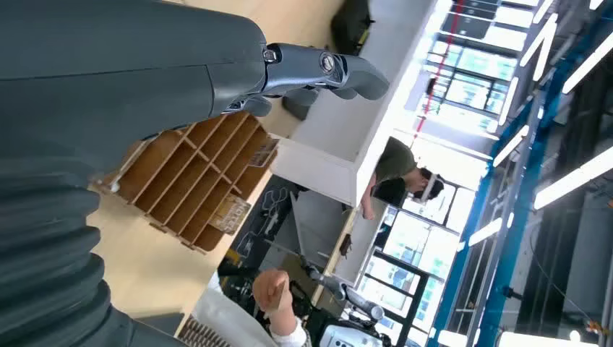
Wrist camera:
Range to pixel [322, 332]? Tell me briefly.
Looking through the camera, pixel [322, 332] is about 1.89 m away.
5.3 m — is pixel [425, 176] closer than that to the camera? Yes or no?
yes
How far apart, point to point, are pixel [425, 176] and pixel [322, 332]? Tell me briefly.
A string stretched from pixel [425, 176] to pixel [322, 332] would measure 1.32 m.
